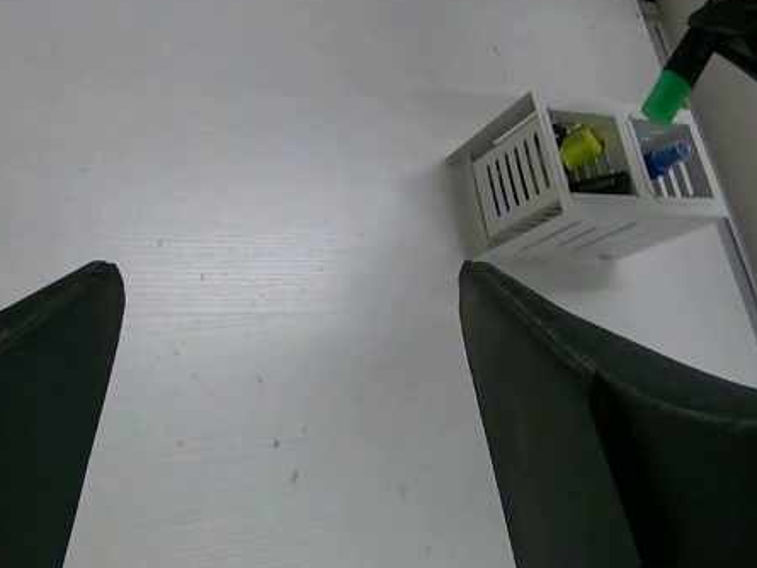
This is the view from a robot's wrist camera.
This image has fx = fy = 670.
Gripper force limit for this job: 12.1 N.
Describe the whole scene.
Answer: A white slotted holder with yellow, blue and dark items in its compartments sits on a pale, speckled surface. A black object with a green end hangs over the holder at the top right. Two dark gripper fingers come in from the lower left and lower right.
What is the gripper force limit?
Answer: The gripper force limit is 12.1 N.
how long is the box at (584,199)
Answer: 22.4 cm.
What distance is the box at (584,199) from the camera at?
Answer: 51.6 cm.
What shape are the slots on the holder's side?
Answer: They are long, narrow slits with rounded ends.
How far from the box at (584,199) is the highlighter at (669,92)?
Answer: 10.0 cm.
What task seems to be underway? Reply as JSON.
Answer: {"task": "putting pens or markers into a white desk organizer"}
